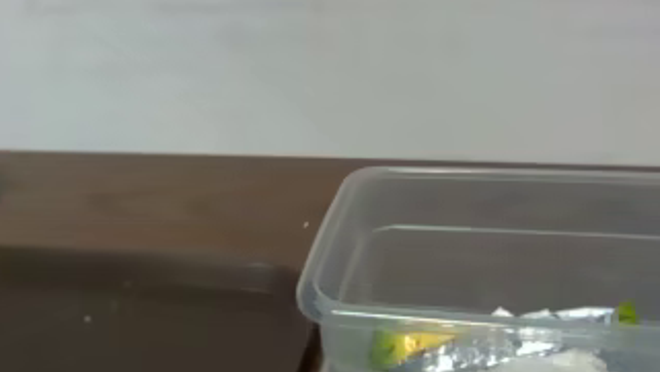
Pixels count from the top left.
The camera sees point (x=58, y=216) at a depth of 54.8 centimeters.
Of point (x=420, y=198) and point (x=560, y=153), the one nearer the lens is point (x=420, y=198).
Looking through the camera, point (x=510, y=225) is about 32.9 centimeters away.
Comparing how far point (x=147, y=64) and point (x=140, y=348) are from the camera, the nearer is point (x=140, y=348).
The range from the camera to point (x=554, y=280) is 34.3 centimeters.
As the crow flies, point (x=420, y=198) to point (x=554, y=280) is 8.6 centimeters.
